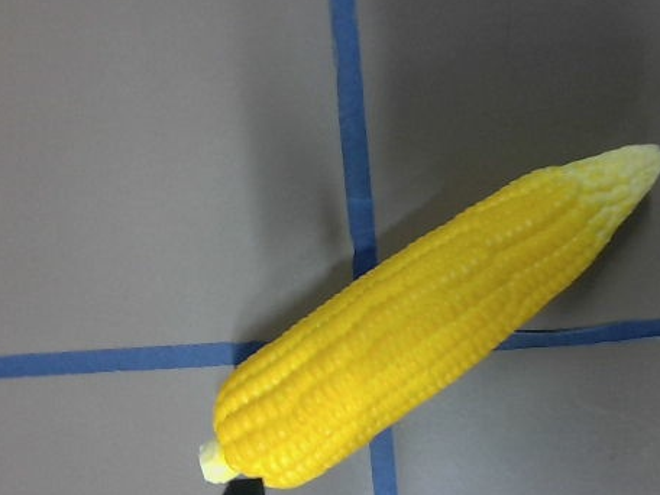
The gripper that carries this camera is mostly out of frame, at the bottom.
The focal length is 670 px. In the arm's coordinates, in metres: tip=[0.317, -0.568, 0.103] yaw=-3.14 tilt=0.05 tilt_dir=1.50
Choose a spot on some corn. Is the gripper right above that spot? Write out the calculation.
Corn: at (430, 311)
Going straight down, the gripper lands at: (451, 383)
Offset right in the picture ≈ -0.006 m
Offset up in the picture ≈ 0.027 m
Picture right, in the arm's axes = (cos(yaw), sin(yaw)) = (cos(-3.14), sin(-3.14)) = (-1.000, -0.002)
Picture up, in the arm's axes = (-sin(yaw), cos(yaw)) = (0.002, -1.000)
Move = offset right × picture right + offset up × picture up = -0.006 × (-1.000, -0.002) + 0.027 × (0.002, -1.000) = (0.006, -0.027) m
New position = tip + move = (0.317, -0.568) + (0.006, -0.027) = (0.323, -0.595) m
Length of the move = √(0.006² + (-0.027)²) = 0.028 m
Lined up (within 0.02 m)? 0.028 ≥ 0.02, so no
